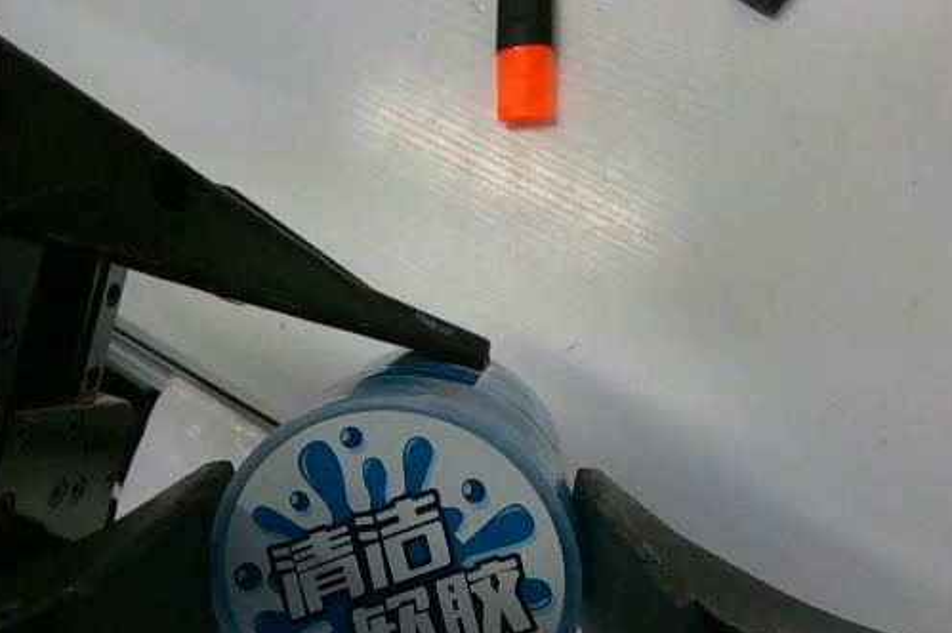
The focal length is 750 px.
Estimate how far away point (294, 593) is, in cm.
12.4
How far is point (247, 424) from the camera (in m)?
0.428
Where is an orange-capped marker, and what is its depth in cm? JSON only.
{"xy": [527, 23], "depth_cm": 35.0}
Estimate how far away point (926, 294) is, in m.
0.322
